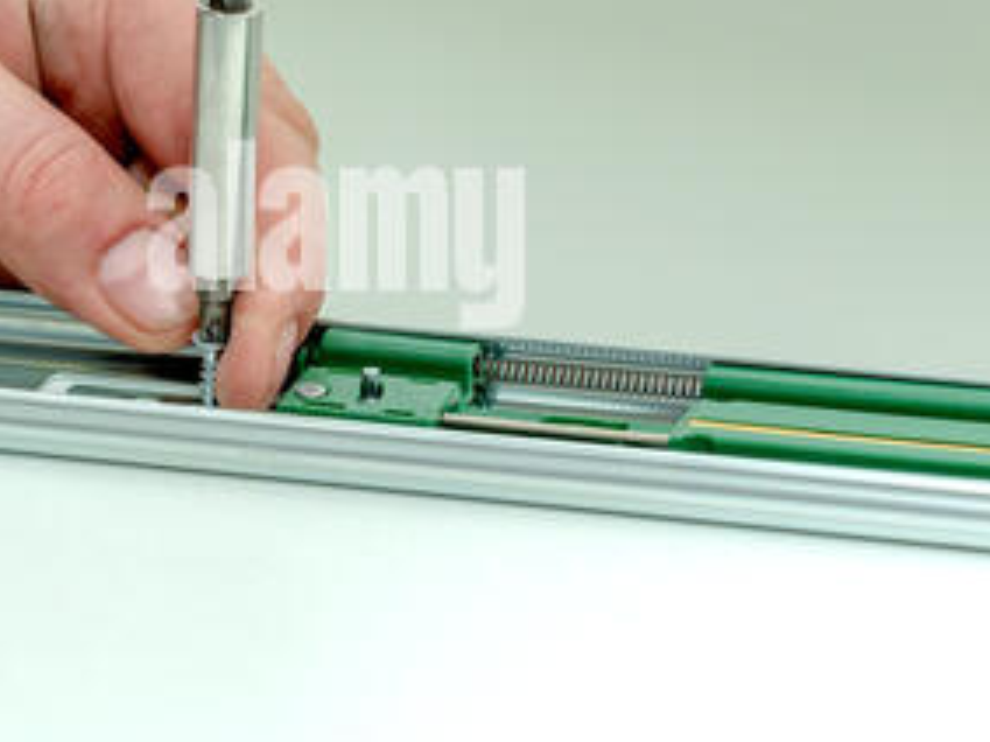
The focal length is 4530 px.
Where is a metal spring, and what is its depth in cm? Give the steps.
Position in the image: (596, 376)
Edge pixels: (484, 369), (701, 386)
Span in the image = sqrt((701 - 484)^2 + (386 - 369)^2) = 218 px
True span: about 3.3 cm
Depth = focal length * true span / span in the image = 4530 * 3.3 / 218 = 68.6 cm
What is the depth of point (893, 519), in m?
0.651
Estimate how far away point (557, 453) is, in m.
0.660
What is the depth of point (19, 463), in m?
0.670
